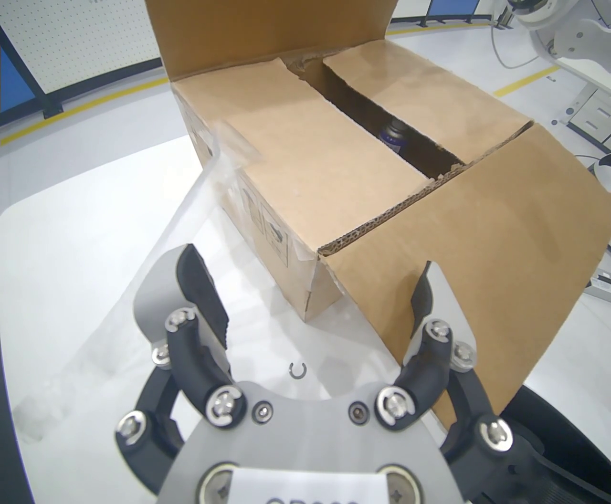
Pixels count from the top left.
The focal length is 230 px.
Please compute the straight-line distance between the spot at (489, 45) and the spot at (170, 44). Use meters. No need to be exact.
4.61
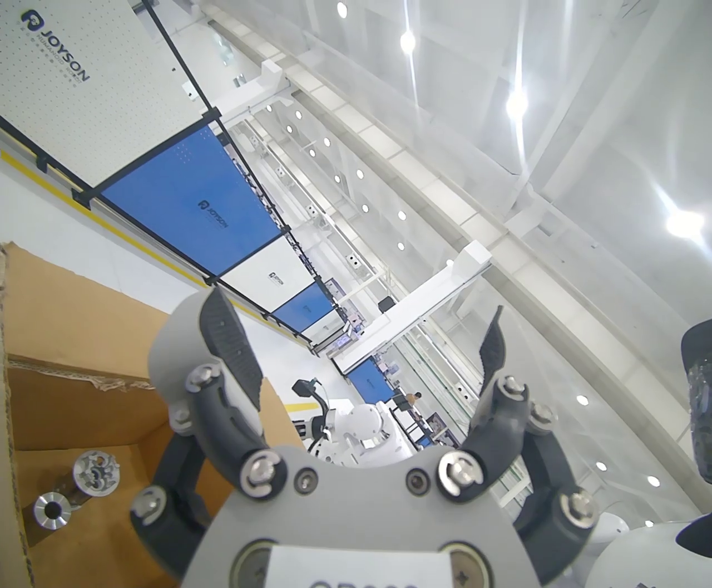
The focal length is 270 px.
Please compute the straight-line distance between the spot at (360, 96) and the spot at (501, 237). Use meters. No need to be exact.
4.80
